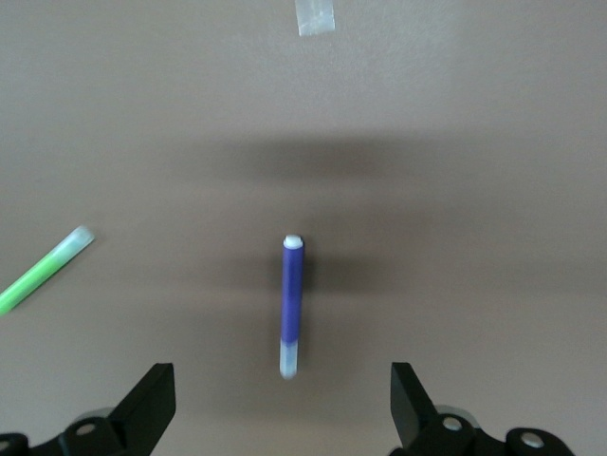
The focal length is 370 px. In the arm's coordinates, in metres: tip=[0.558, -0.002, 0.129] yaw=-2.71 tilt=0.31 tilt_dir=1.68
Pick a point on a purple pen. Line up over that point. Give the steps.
Purple pen: pixel (291, 304)
Going straight down, the gripper lands at: (310, 245)
Offset right in the picture: about -0.015 m
Offset up in the picture: about -0.050 m
Picture right, in the arm's axes = (cos(yaw), sin(yaw)) = (cos(-2.71), sin(-2.71)) = (-0.908, -0.418)
Picture up, in the arm's axes = (-sin(yaw), cos(yaw)) = (0.418, -0.908)
Move = offset right * picture right + offset up * picture up = -0.015 * (-0.908, -0.418) + (-0.050) * (0.418, -0.908) = (-0.007, 0.052) m
Target = tip + move = (0.558, -0.002) + (-0.007, 0.052) = (0.551, 0.050) m
Distance to move = sqrt((-0.007)^2 + 0.052^2) = 0.052 m
Lined up before the move (within 0.02 m)? 0.052 >= 0.02, so no
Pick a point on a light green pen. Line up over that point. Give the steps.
Light green pen: pixel (43, 271)
Going straight down, the gripper lands at: (310, 245)
Offset right in the picture: about -0.231 m
Offset up in the picture: about -0.027 m
Picture right, in the arm's axes = (cos(yaw), sin(yaw)) = (cos(-2.71), sin(-2.71)) = (-0.908, -0.418)
Picture up, in the arm's axes = (-sin(yaw), cos(yaw)) = (0.418, -0.908)
Move = offset right * picture right + offset up * picture up = -0.231 * (-0.908, -0.418) + (-0.027) * (0.418, -0.908) = (0.198, 0.121) m
Target = tip + move = (0.558, -0.002) + (0.198, 0.121) = (0.756, 0.119) m
Distance to move = sqrt(0.198^2 + 0.121^2) = 0.232 m
Lined up before the move (within 0.02 m)? 0.232 >= 0.02, so no
